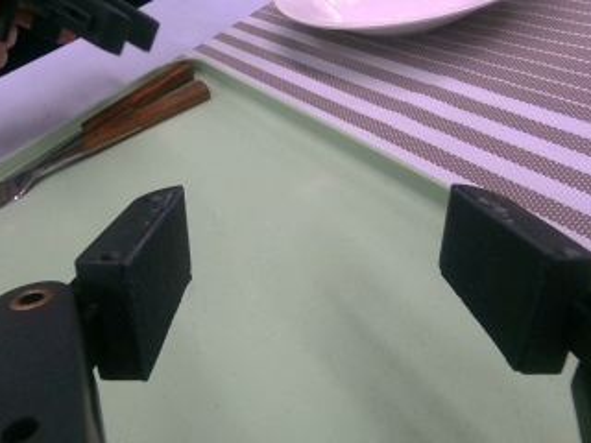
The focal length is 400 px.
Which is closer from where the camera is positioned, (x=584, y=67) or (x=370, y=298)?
(x=370, y=298)

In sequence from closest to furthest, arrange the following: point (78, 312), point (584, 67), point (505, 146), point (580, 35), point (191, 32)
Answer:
1. point (78, 312)
2. point (505, 146)
3. point (584, 67)
4. point (580, 35)
5. point (191, 32)

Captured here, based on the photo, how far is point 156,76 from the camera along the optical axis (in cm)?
32.7

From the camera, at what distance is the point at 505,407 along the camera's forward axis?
0.132 metres

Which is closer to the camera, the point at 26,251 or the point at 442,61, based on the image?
the point at 26,251

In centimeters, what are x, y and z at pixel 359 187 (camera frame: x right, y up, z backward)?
(3.3, 1.8, -20.9)

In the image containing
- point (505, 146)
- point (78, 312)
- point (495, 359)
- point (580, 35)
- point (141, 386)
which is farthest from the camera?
point (580, 35)

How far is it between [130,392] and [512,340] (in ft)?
0.489

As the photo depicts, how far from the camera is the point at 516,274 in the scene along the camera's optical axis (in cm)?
7.8

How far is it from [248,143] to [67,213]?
0.406 ft

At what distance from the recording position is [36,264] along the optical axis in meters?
0.228

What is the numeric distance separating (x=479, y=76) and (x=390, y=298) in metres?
0.167

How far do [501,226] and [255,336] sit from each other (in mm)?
115

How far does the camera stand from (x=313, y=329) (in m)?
0.165

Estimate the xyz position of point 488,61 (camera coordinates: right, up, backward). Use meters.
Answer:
(0.125, 0.103, -0.260)

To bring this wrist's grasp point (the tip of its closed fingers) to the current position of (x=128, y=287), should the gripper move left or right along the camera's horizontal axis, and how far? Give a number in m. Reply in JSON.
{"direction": "left", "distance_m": 0.036}

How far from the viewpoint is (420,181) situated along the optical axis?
19.3cm

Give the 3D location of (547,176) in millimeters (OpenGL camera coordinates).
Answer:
(120, 22, -192)

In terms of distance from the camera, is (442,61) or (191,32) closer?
(442,61)

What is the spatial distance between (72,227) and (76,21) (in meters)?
0.123

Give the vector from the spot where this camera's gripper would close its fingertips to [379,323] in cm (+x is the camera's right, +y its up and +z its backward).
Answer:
(2.7, -3.4, -4.8)

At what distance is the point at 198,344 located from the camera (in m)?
0.173

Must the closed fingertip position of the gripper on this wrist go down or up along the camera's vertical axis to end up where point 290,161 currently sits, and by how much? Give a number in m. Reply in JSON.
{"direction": "up", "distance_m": 0.041}

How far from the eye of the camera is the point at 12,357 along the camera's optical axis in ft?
0.182

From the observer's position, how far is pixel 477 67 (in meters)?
0.259

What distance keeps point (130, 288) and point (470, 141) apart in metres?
0.201

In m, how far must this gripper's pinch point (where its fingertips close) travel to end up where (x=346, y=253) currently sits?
0.075
